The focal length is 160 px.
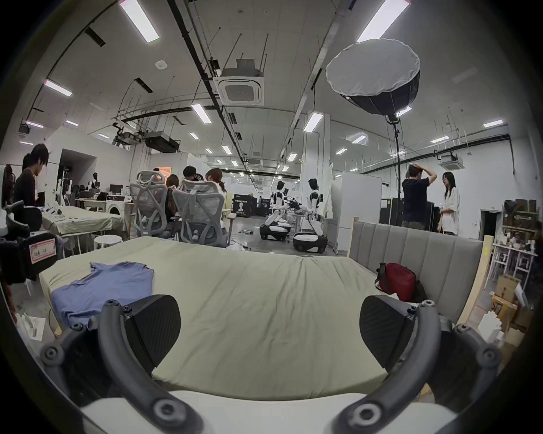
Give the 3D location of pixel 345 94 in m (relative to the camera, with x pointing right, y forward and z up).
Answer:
(0.550, 0.880, 0.912)

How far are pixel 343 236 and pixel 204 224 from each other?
9.227 ft

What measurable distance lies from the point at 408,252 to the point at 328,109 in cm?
665.3

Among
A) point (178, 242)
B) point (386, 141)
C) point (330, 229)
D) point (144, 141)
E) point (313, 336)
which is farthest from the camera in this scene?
point (386, 141)

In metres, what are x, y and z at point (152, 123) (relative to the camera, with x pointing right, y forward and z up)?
(-5.663, 5.406, 4.489)

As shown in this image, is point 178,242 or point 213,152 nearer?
point 178,242

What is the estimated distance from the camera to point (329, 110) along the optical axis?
17.599 ft

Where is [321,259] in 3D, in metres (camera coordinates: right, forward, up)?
(0.408, 1.255, -0.348)

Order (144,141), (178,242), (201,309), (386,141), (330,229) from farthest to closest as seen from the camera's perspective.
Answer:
(386,141) > (144,141) > (330,229) > (178,242) > (201,309)

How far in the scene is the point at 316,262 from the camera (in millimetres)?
1190

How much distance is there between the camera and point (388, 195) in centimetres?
651.3

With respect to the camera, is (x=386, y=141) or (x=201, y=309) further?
(x=386, y=141)

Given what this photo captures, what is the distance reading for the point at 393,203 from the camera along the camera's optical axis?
370.6 centimetres

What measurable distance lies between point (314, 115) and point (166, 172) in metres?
6.585

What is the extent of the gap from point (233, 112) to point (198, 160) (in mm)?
2923

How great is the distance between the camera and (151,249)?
3.185 feet

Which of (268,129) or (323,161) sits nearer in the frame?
(323,161)

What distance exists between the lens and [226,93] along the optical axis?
108.28 inches

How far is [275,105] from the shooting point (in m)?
5.555

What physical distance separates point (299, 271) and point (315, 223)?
2.416 meters

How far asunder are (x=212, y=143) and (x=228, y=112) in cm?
210.1

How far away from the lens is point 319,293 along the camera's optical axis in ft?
2.290

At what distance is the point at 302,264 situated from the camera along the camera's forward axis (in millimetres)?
1123
